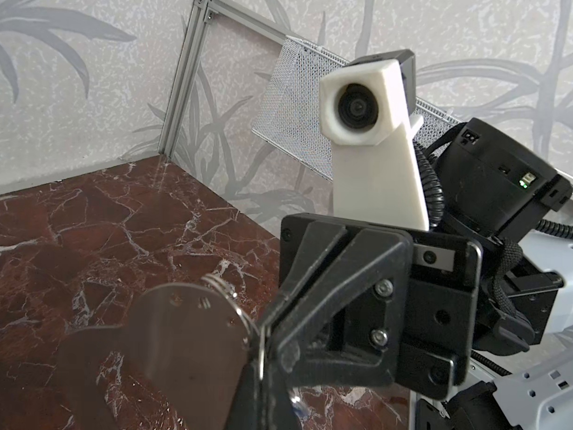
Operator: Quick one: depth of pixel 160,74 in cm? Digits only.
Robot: 69.8
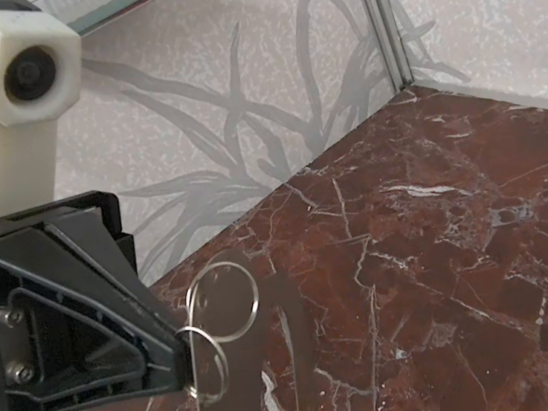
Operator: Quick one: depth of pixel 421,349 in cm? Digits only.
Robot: 45.7
